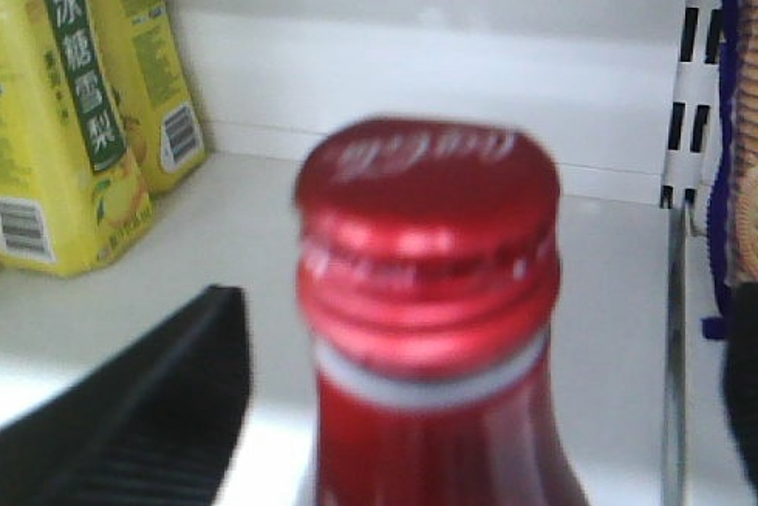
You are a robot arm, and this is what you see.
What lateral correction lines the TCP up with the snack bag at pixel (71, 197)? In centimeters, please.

left 18.1

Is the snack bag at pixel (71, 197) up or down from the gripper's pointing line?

down

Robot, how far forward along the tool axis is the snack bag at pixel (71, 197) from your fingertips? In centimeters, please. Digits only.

20.7

